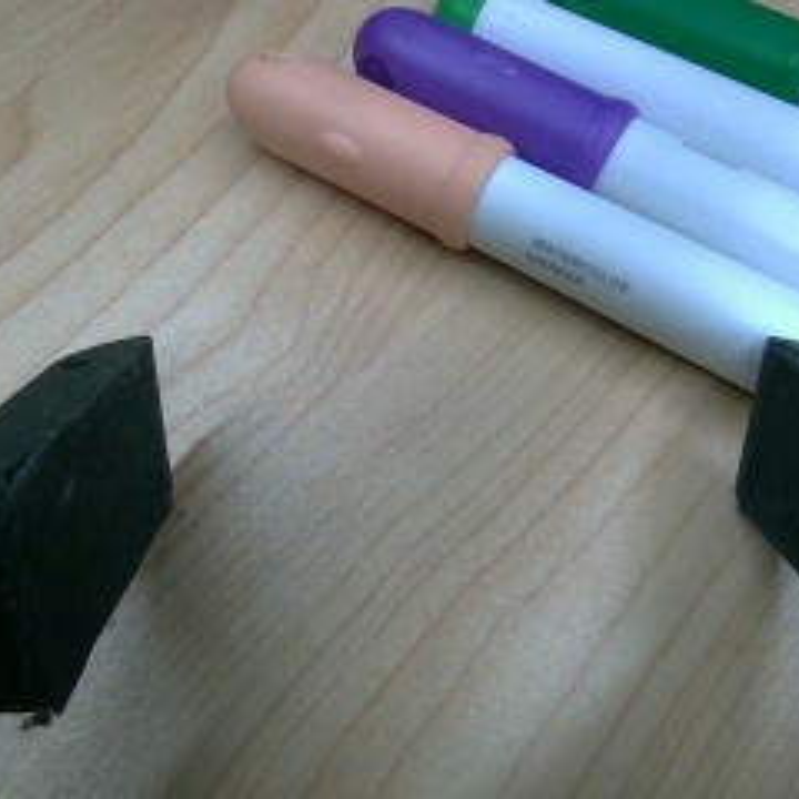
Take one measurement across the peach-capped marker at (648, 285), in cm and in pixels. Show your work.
Real size ≈ 1.4 cm
Edge pixels: (629, 325), (673, 235)
Size in the image = sqrt((673 - 629)^2 + (325 - 235)^2) = 100 px
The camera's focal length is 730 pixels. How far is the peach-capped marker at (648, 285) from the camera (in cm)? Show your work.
Distance from the camera = focal length * real size / size in the image = 730 * 1.4 / 100 = 10.2 cm
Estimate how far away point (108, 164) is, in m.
0.124
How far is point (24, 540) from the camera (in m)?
0.056
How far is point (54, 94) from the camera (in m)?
0.131
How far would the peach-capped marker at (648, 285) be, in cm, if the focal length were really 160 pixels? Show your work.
Distance from the camera = focal length * real size / size in the image = 160 * 1.4 / 100 = 2.2 cm
